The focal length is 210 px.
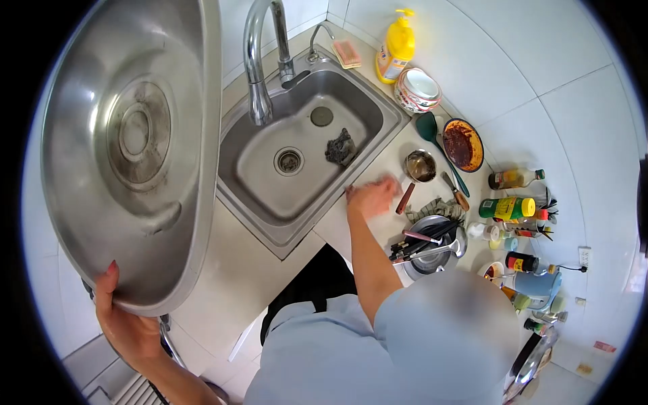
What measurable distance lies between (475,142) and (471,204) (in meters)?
0.220

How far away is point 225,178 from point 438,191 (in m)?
0.709

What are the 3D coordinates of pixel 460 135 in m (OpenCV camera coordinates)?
(0.420, -0.245, 0.599)

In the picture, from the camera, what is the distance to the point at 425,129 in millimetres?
574

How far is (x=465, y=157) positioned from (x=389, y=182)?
31.0cm

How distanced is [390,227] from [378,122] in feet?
1.141

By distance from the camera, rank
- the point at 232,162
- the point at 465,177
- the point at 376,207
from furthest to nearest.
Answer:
the point at 232,162 → the point at 465,177 → the point at 376,207

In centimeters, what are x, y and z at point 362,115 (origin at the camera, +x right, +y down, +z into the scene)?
(8.3, -32.5, 69.2)

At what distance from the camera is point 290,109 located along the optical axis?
72.1 cm

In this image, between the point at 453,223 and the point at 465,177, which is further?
the point at 465,177

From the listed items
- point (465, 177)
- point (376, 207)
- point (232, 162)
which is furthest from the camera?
point (232, 162)

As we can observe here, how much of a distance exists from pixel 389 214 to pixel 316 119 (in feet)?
1.485

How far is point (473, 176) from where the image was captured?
0.627 meters

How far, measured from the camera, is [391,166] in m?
0.584

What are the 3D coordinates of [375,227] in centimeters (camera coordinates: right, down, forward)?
(9.8, 5.7, 56.3)

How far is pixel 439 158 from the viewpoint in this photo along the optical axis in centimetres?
60.9

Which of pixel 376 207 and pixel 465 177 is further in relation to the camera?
pixel 465 177

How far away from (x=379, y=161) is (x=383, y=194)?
104 mm

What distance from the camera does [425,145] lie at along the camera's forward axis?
601mm

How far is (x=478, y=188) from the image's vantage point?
63.2 cm

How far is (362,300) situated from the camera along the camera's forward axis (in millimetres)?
320

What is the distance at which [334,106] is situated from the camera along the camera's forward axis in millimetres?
739
